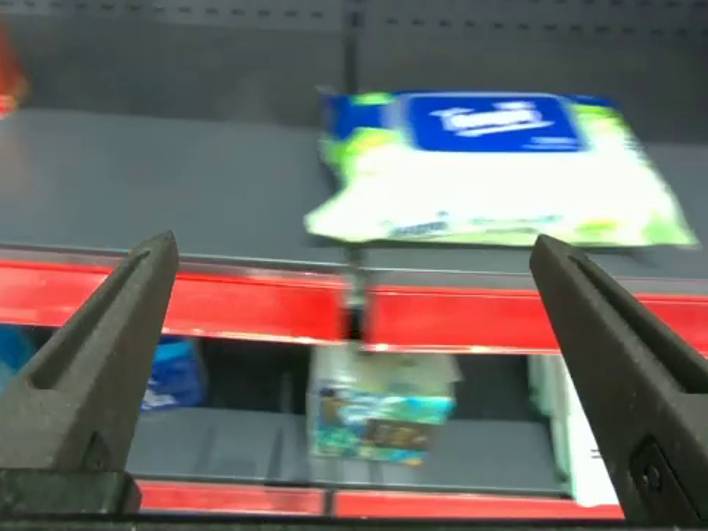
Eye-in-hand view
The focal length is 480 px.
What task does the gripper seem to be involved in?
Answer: It seems to be picking up or placing a packaged product on a store shelf.
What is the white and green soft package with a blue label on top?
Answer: A pack of wipes
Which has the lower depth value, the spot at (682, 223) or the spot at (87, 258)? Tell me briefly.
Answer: the spot at (87, 258)
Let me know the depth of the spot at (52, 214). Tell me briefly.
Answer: The depth is 11.0 inches.
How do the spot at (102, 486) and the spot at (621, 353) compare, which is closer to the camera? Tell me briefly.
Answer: Pretty sure it's the spot at (102, 486).
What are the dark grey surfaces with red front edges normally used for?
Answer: They are shelves used for holding and displaying goods.
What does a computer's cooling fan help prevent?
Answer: It helps prevent the computer's components from overheating.
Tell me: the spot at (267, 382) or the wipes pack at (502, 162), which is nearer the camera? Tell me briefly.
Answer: The wipes pack at (502, 162) is nearer the lens.
